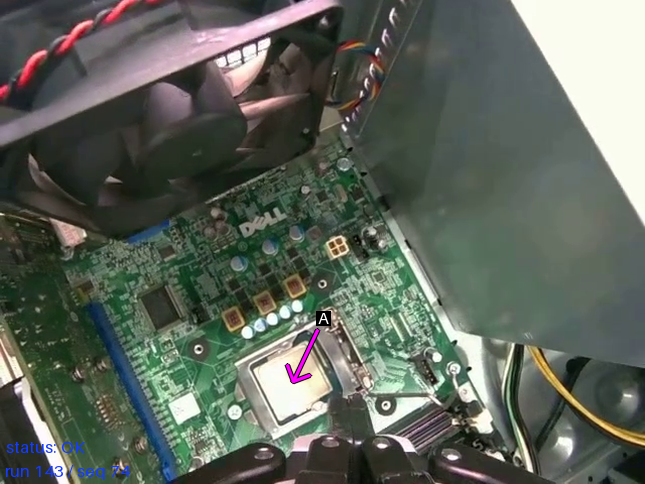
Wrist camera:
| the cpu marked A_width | 34 mm |
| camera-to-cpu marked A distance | 211 mm |
